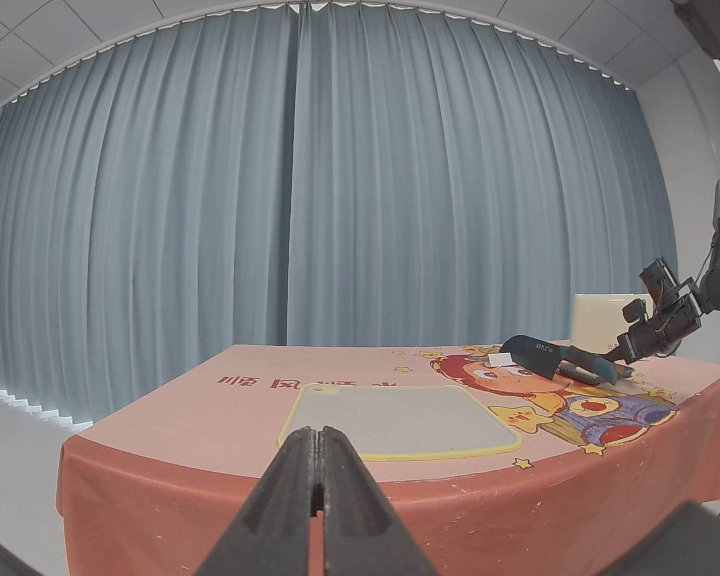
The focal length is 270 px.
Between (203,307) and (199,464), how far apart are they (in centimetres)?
116.7

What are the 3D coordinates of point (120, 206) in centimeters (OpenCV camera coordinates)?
(-129.6, -47.1, 109.7)

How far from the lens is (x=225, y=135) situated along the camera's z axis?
119.5 centimetres

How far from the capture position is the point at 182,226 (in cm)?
117.9

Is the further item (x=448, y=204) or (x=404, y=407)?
(x=448, y=204)

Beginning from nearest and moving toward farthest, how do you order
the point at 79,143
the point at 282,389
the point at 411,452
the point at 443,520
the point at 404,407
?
the point at 443,520 → the point at 411,452 → the point at 404,407 → the point at 282,389 → the point at 79,143

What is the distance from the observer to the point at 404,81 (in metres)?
1.34

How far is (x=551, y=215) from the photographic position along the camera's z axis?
1.42 m

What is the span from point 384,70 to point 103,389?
2453mm

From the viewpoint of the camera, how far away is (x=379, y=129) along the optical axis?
129.6 centimetres

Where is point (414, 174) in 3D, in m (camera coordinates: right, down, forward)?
(0.285, -0.558, 1.310)

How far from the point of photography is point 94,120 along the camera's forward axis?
1.06 metres

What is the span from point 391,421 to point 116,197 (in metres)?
1.72

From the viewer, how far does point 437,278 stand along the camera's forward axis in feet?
4.34

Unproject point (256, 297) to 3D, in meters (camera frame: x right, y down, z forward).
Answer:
(-0.469, 0.045, 1.180)

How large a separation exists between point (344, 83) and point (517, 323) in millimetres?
1583

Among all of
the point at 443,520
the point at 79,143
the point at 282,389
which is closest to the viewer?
the point at 443,520

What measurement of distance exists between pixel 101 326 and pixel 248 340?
90.2cm

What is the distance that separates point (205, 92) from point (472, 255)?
1719 mm

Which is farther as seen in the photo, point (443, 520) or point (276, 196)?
point (276, 196)

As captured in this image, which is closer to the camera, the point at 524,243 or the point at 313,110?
the point at 313,110

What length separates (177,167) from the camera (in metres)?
1.15

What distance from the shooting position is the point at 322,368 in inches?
20.84
